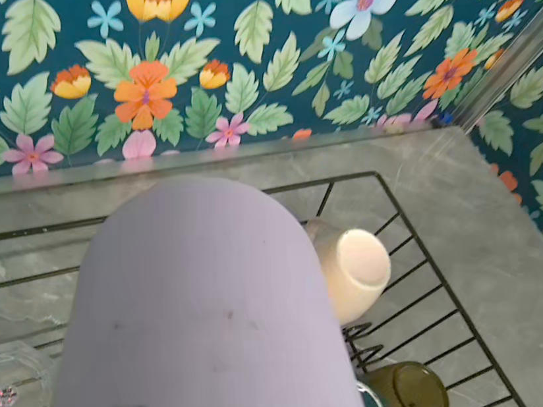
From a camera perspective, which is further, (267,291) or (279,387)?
(267,291)

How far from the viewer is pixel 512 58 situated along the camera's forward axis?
768 millimetres

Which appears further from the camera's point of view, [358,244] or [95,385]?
[358,244]

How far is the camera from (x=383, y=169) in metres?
0.676

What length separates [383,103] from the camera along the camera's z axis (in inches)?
28.42

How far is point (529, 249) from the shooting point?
693 mm

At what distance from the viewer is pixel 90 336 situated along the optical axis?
0.081 metres

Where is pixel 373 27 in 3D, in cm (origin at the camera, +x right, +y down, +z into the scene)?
(11.9, -19.8, 58.8)

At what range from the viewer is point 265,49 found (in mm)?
527

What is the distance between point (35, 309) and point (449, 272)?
502mm

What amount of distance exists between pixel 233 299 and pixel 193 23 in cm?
41.7

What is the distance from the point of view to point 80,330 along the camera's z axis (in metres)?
0.084

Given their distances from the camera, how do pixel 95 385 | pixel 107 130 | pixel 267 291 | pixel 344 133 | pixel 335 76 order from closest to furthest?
pixel 95 385
pixel 267 291
pixel 107 130
pixel 335 76
pixel 344 133

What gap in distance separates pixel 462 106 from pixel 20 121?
0.712 m

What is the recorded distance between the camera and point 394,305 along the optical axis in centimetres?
54.1

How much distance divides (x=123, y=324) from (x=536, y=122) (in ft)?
2.754

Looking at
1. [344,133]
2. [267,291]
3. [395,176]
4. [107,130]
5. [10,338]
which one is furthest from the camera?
[344,133]

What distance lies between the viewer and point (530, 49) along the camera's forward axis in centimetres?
75.1

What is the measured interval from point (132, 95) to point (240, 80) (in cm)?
13.1

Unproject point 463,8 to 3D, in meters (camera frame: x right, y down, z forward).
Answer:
(0.243, -0.232, 0.641)

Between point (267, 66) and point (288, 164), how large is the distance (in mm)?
126

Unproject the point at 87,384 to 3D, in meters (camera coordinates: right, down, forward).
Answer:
(-0.032, 0.030, 0.071)

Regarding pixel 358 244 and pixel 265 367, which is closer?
pixel 265 367
